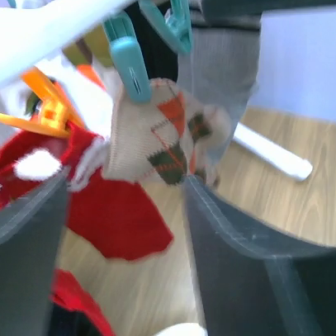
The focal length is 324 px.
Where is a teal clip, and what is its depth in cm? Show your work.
Pixel: (128, 65)
Edge pixels: (113, 63), (142, 53)
Size in the image = sqrt((142 - 113)^2 + (63 - 53)^2) = 31 px
Actual size: about 1.6 cm
Distance from the camera = focal length * actual size / size in the image = 324 * 1.6 / 31 = 16.7 cm
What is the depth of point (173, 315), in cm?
45.6
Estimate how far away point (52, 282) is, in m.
0.126
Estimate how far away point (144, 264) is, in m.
0.513
